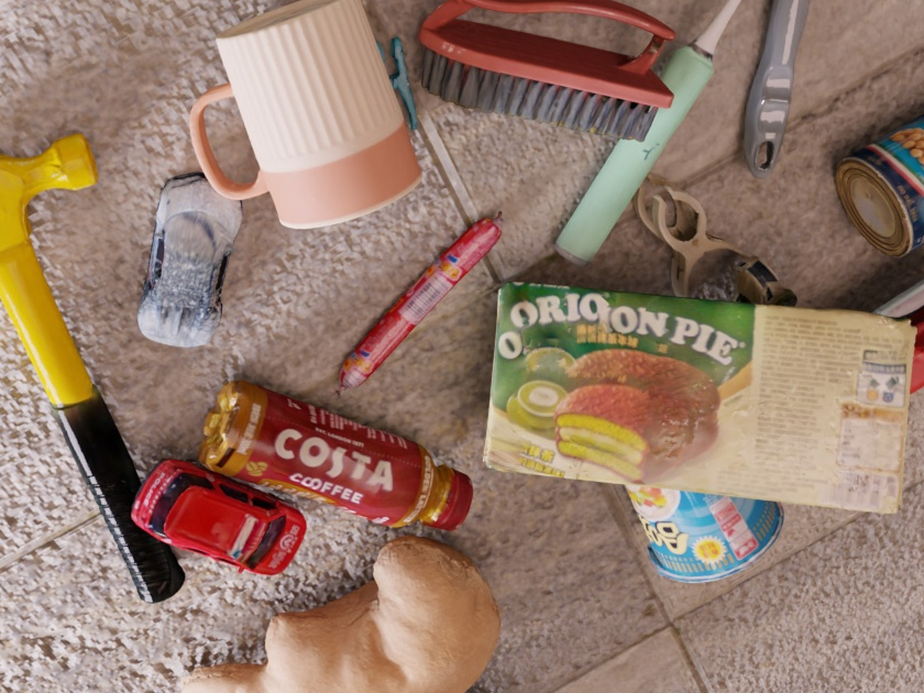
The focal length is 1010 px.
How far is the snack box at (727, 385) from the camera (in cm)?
60.9
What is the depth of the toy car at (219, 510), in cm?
62.9
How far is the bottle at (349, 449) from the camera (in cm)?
64.2
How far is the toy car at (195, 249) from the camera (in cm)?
58.5
